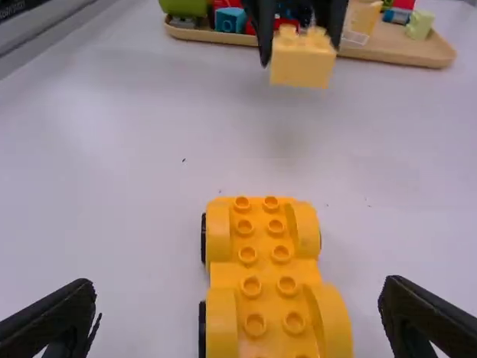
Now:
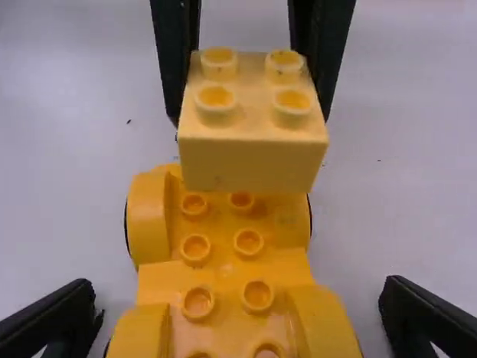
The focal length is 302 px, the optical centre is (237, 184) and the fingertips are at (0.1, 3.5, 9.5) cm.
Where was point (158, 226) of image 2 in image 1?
[226, 237]
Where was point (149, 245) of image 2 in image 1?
[219, 250]
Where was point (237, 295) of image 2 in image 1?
[275, 284]
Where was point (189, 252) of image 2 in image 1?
[243, 257]
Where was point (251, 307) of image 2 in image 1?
[284, 291]
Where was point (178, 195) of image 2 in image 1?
[234, 220]
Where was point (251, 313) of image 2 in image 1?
[283, 296]
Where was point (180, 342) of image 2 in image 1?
[242, 309]
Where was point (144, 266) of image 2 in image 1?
[215, 264]
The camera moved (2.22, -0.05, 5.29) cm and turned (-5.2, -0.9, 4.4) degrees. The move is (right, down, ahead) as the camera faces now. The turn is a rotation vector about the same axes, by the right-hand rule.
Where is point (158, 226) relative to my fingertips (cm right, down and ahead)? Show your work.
Match in image 1: (226, 237)
Lens distortion: small
Without the rotation = (226, 237) rotated by (5.2, 0.9, -4.4) degrees = (234, 210)
Disparity in x = 234 − 158 = 76 px
Pixels from centre = 234 − 237 = -3 px
Depth = (focal length × move right − pixels from centre × move ahead) ÷ disparity = (302 × 2.22 − (-3) × 5.29) ÷ 76 = (670.44 − (-15.87)) ÷ 76 = 686.31 ÷ 76 = 9.0 cm
Right of the camera = (x − centre x) × depth ÷ focal length = (158 − 237) × 9.0 ÷ 302 = -2.4 cm
Down from the camera = (y − centre y) × depth ÷ focal length = (226 − 184) × 9.0 ÷ 302 = 1.3 cm
Offset = (right, down, depth) − fingertips = (-2.4, 1.3, 9.0) − (0.1, 3.5, 9.5) = (-2.5, -2.2, -0.5) cm
Would the fingertips close on that exact spot? no
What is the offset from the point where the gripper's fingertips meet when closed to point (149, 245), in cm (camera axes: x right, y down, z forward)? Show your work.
Match in image 1: (219, 250)
Lens distortion: small
Without the rotation = (219, 250) rotated by (5.2, 0.9, -4.4) degrees = (228, 223)
Disparity in x = 228 − 149 = 79 px
Pixels from centre = 228 − 237 = -9 px
Depth = (focal length × move right − pixels from centre × move ahead) ÷ disparity = (302 × 2.22 − (-9) × 5.29) ÷ 79 = (670.44 − (-47.61)) ÷ 79 = 718.05 ÷ 79 = 9.1 cm
Right of the camera = (x − centre x) × depth ÷ focal length = (149 − 237) × 9.1 ÷ 302 = -2.7 cm
Down from the camera = (y − centre y) × depth ÷ focal length = (245 − 184) × 9.1 ÷ 302 = 1.8 cm
Offset = (right, down, depth) − fingertips = (-2.7, 1.8, 9.1) − (0.1, 3.5, 9.5) = (-2.8, -1.7, -0.4) cm
Would the fingertips close on that exact spot? maybe
